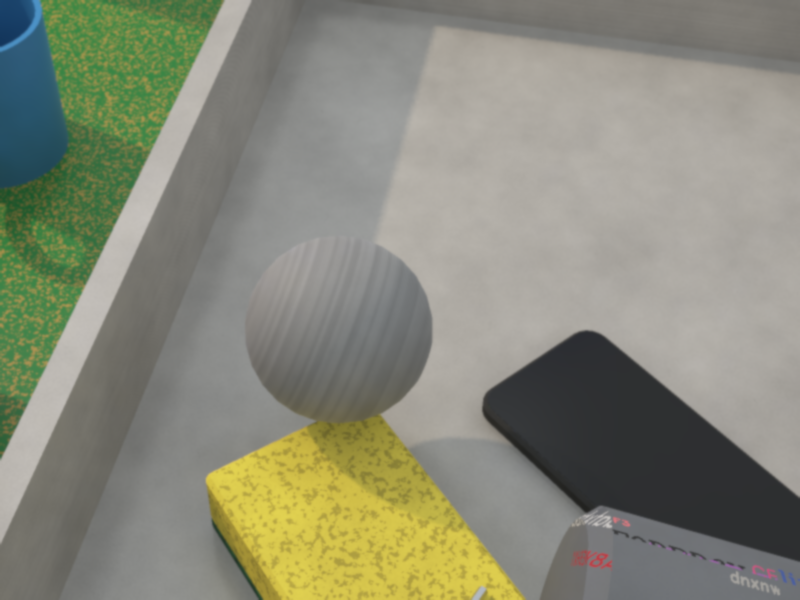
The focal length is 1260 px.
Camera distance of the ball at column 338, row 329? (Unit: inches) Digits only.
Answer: 17.9
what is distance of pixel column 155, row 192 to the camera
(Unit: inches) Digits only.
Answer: 21.0
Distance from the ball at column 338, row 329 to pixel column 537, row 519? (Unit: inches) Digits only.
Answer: 5.0
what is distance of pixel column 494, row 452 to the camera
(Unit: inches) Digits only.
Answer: 21.1
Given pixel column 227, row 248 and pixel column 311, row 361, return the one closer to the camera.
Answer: pixel column 311, row 361
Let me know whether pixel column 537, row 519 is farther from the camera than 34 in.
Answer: No.
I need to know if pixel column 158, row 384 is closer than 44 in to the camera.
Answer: Yes.
